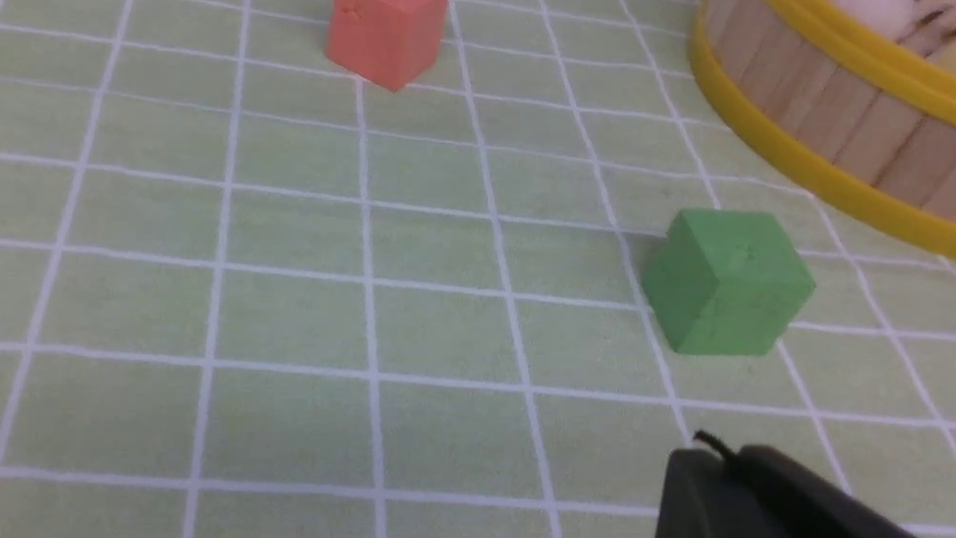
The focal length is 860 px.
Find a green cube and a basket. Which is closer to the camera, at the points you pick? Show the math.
Green cube: at (729, 284), depth ≈ 27.2 cm
Basket: at (874, 128), depth ≈ 34.2 cm
Comparison: 27.2 < 34.2
Answer: green cube
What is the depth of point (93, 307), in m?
0.26
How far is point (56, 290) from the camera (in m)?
0.26
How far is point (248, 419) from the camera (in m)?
0.24
